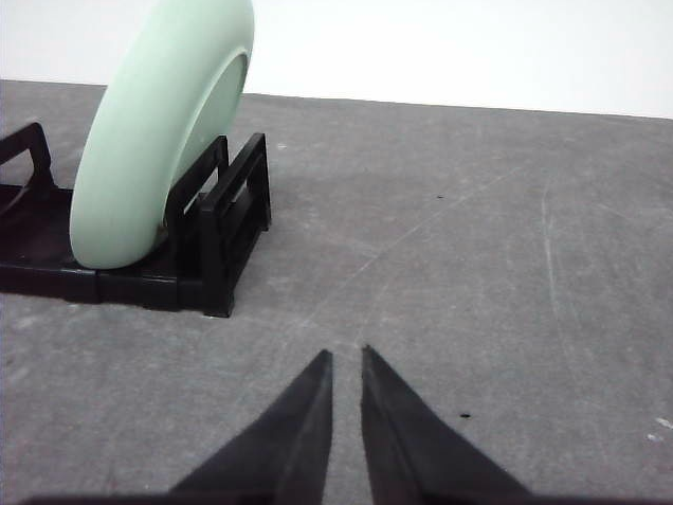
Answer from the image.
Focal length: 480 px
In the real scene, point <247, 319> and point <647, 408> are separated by 232 millimeters, point to point.
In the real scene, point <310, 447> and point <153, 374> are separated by 208 millimeters, point to point.
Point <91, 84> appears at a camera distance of 725 millimeters.
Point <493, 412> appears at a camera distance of 249 millimeters.
